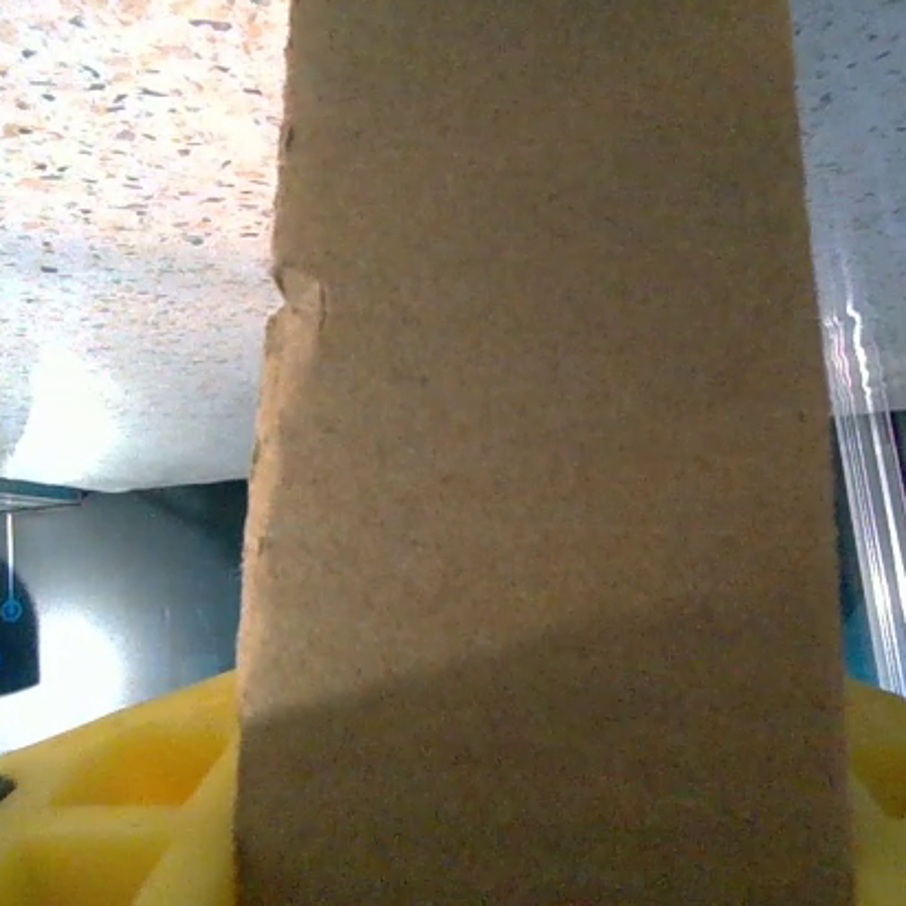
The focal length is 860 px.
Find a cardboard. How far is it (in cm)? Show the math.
Position in the image: (542, 663)
Edge pixels: (264, 378), (823, 378)
Apparent size = 823 − 264 = 559 px
Physical size ≈ 3.9 cm
Depth = focal length × physical size ÷ apparent size = 860 × 3.9 ÷ 559 = 6.0 cm
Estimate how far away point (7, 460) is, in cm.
46.6
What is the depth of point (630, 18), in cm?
6.3
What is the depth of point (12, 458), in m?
0.46
